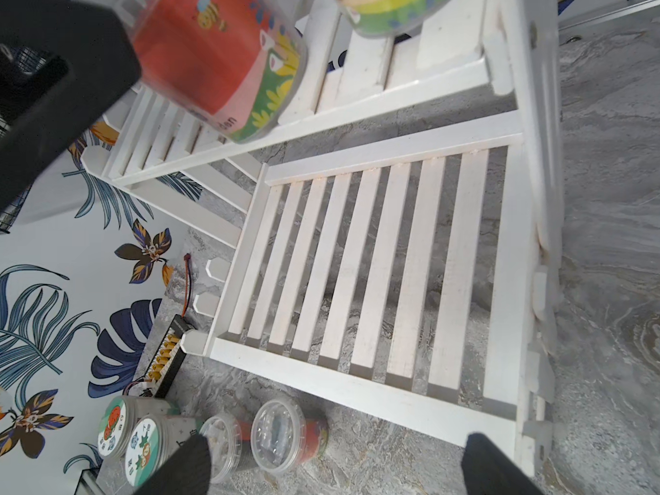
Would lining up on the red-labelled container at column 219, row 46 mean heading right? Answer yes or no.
no

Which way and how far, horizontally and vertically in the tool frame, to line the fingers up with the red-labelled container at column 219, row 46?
left: 4.5 centimetres and up: 10.1 centimetres

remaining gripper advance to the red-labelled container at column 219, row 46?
about 7.8 centimetres

